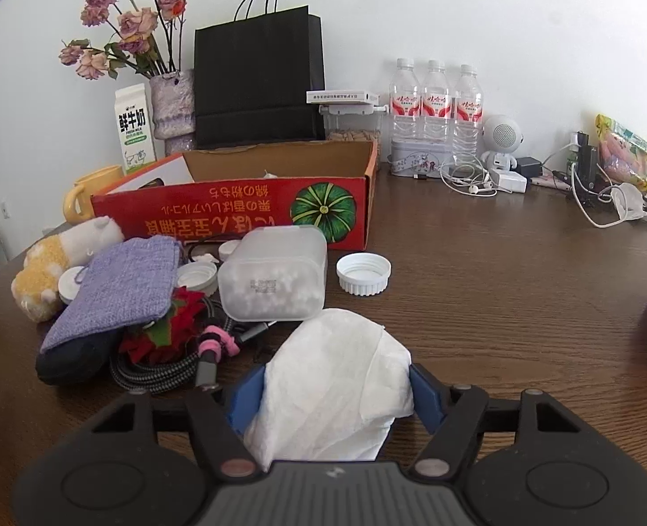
1. Does the crumpled white tissue located at x=336, y=372 or the frosted plastic box located at x=274, y=279 sit farther from the camera?
the frosted plastic box
2. What distance is the open red cardboard box located at x=229, y=212 from the camera at in cm? No need to be exact.
30cm
3. Tell me if the dark wooden table located at x=492, y=283 is nearer to the camera than 60cm. Reply YES or NO.
YES
4. What's the difference between how far the white screw cap located at x=363, y=274 is and how far the lilac knitted pouch located at x=118, y=292 is from the camera in cm? No need to be exact.
6cm
5. depth of the surface at x=456, y=70
Give it in cm. No need to be exact.
55cm
6. Say whether the surface at x=321, y=457 is located less than 20cm from the camera that shot this. Reply YES or NO.
YES
